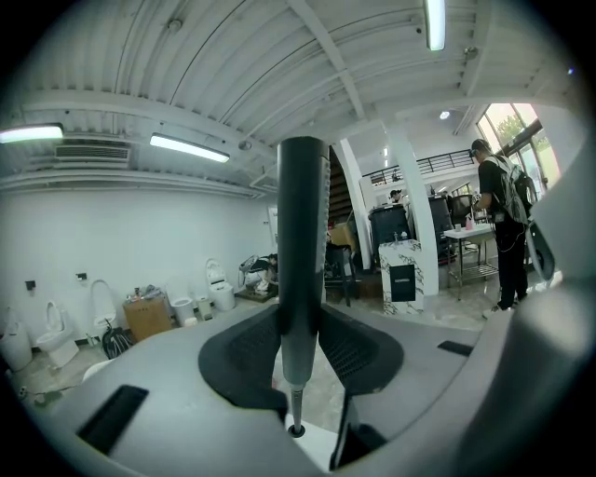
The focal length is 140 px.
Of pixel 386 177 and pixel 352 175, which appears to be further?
pixel 386 177

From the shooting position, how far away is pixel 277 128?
2.602 metres

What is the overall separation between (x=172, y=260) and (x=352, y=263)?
12.603 feet

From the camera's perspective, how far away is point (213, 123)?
1.911m

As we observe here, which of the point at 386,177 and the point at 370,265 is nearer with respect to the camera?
the point at 370,265

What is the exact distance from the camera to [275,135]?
9.252ft

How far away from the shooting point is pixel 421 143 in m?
3.566

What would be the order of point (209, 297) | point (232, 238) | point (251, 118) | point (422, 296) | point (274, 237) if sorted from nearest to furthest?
point (422, 296)
point (251, 118)
point (209, 297)
point (232, 238)
point (274, 237)

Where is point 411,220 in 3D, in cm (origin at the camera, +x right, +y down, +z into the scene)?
(221.6, -25.1, 245.1)

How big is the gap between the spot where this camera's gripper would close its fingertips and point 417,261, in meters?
2.124

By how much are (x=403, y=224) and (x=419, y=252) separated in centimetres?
98.6

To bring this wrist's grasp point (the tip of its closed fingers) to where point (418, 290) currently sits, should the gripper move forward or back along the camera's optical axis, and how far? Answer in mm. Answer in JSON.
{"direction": "forward", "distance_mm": 1425}

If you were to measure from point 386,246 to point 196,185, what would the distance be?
167.81 inches

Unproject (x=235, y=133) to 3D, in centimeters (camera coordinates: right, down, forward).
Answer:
(-133.9, -197.9, 231.8)

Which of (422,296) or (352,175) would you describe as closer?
(422,296)

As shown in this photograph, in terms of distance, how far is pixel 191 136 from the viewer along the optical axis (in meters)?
1.994

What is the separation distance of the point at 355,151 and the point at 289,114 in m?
2.612

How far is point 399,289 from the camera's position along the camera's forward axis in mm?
1663

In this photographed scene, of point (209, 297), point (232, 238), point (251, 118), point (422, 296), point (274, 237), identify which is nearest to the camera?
point (422, 296)

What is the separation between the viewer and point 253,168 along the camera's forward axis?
147.93 inches

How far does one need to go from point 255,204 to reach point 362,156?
4258 millimetres

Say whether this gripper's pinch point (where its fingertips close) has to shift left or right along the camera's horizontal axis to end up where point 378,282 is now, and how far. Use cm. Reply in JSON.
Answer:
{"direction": "right", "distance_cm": 134.7}

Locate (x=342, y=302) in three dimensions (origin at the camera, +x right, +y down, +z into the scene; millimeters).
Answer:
(746, 1302, 2420)

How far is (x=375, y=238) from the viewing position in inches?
103.92

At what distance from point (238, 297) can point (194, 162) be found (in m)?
3.708

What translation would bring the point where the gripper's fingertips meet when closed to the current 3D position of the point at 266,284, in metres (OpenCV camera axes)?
(-0.892, 1.244, 3.227)

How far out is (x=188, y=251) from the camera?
2839 millimetres
